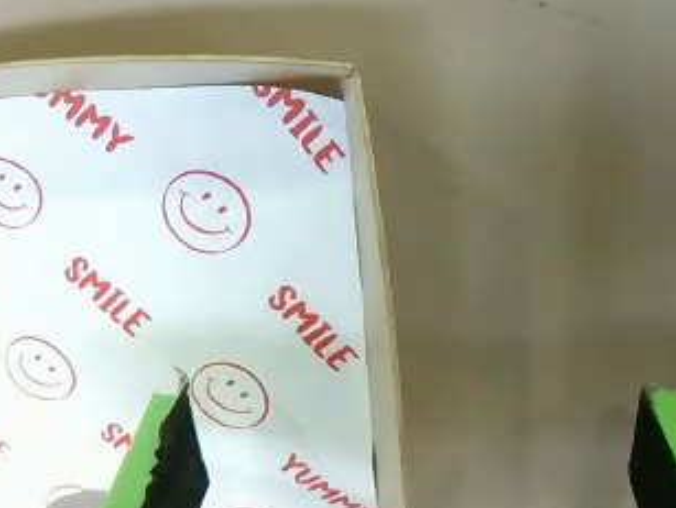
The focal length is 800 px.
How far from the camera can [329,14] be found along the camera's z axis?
13.1cm

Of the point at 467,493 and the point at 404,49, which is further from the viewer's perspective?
the point at 467,493

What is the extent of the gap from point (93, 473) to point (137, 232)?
0.07 metres

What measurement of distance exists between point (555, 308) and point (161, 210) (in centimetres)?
7.9

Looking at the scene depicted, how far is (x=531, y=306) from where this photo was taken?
15.1cm

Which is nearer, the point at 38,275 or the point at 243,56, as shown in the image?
the point at 243,56

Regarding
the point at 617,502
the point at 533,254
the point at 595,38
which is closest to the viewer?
the point at 595,38

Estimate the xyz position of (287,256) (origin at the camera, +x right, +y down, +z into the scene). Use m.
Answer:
(-0.010, 0.000, 0.154)

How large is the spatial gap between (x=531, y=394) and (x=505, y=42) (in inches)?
2.89

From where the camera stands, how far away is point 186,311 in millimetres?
163

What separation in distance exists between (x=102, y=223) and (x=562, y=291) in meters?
0.09

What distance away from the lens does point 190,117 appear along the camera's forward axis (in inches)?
5.63

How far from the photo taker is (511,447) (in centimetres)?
16.8

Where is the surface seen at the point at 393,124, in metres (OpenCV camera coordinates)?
(0.010, -0.023, 0.139)

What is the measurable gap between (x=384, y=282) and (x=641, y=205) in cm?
5.1

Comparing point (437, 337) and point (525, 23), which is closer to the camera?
point (525, 23)

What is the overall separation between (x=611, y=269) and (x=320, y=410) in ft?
0.22

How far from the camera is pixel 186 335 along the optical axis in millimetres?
167

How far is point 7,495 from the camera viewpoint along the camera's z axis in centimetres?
19.9

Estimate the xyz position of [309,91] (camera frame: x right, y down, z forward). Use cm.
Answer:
(-0.5, -2.8, 13.6)

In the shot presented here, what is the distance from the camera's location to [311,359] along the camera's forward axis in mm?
164

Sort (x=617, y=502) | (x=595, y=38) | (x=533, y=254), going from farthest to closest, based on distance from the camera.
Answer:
(x=617, y=502), (x=533, y=254), (x=595, y=38)

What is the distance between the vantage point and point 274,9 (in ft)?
0.43
